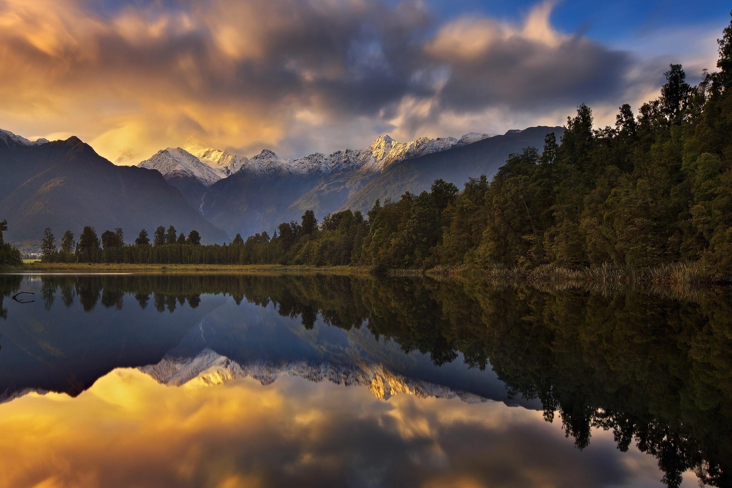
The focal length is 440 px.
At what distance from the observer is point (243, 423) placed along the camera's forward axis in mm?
9172

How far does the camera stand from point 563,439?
27.0ft

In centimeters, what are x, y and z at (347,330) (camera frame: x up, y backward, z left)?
(-478, -2425, 100)

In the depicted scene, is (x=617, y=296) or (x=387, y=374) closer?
(x=387, y=374)

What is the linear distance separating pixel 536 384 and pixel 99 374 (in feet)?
43.6

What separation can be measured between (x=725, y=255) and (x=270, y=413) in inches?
1826

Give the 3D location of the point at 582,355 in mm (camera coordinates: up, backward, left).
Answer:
(-3829, -14961, -7396)

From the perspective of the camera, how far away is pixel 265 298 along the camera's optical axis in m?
45.6

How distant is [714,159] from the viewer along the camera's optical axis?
45844 millimetres

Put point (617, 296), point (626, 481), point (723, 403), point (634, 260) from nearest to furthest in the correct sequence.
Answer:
point (626, 481) → point (723, 403) → point (617, 296) → point (634, 260)

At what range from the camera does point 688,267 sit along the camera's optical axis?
44594 millimetres

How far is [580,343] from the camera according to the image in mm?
17016

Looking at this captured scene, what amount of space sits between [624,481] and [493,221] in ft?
241

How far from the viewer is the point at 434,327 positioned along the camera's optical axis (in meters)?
23.4

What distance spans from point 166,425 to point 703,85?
84.3 metres

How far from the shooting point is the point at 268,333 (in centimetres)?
2422

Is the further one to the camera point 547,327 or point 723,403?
point 547,327

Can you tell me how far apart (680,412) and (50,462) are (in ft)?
39.9

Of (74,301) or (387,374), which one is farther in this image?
(74,301)

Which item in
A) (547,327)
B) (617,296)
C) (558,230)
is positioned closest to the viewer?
(547,327)

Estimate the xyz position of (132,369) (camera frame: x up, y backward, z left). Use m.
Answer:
(-4.24, -14.74, 7.89)

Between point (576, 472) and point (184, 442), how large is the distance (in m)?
6.80

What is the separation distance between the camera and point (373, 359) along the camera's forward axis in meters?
16.5
